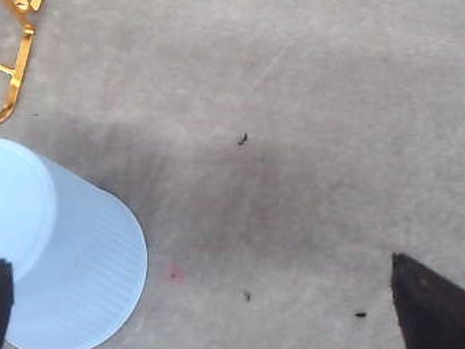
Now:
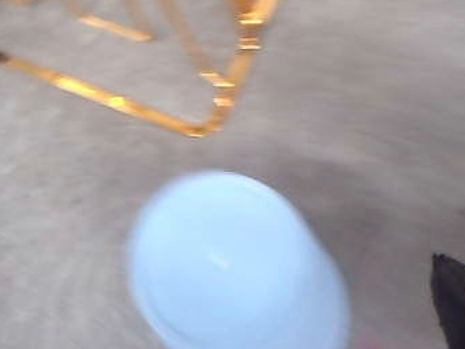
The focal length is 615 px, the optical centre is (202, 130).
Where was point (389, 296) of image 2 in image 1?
[185, 228]
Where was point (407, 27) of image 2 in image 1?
out of view
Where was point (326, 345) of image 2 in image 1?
[132, 283]
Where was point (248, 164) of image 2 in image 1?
[44, 140]
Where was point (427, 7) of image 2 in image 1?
out of view
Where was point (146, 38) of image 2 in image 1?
out of view
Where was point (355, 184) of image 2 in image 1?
[143, 138]
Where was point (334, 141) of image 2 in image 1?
[119, 103]
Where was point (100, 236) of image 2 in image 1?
out of view
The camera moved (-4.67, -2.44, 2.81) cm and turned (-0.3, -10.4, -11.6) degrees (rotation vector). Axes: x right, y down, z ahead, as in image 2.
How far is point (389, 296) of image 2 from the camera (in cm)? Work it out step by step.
In image 1: (185, 228)
Lens distortion: small
Corrected for the turn = (185, 228) rotated by (0.3, 10.4, 11.6) degrees = (277, 231)
Parallax in x = 277 - 389 = -112 px
Pixels from centre = 277 - 202 = 75 px
Depth = (focal length * move right - pixels from centre * move ahead) / parallax = (615 * (-4.67) - 75 * 2.81) / (-112) = (-2872.05 - 210.75) / (-112) = -3082.8 / (-112) = 27.5 cm
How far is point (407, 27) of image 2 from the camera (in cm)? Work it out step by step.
In image 1: out of view, so can't triangulate
Depth by eye: about 32.8 cm
